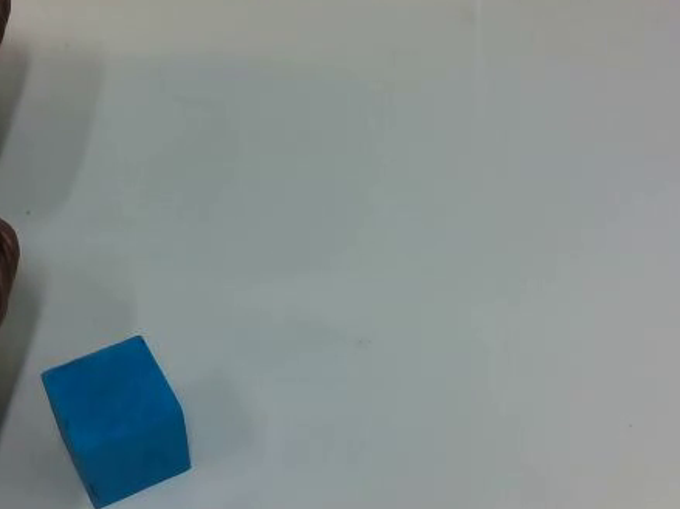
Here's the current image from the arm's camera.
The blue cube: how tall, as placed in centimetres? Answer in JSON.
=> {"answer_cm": 5.0}
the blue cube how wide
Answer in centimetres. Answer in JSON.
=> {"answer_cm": 5.0}
